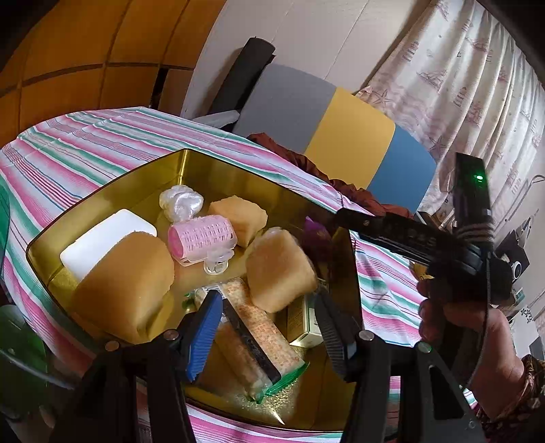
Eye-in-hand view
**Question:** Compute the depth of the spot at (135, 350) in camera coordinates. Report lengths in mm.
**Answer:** 65 mm

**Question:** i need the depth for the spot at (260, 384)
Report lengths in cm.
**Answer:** 11.8 cm

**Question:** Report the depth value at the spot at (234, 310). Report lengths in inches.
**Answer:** 6.1 in

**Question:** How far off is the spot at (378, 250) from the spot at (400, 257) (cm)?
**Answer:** 10.4 cm

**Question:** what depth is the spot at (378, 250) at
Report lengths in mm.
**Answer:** 393 mm

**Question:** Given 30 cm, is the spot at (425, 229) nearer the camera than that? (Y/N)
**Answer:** Y

